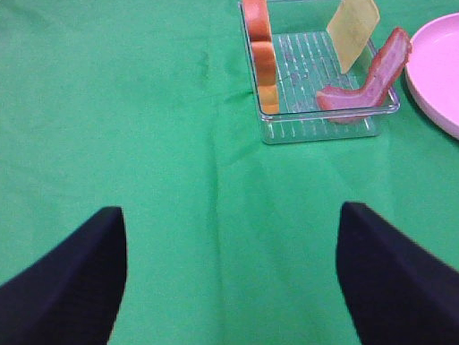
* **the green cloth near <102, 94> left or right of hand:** Left.
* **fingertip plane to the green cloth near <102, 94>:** 14.6 in.
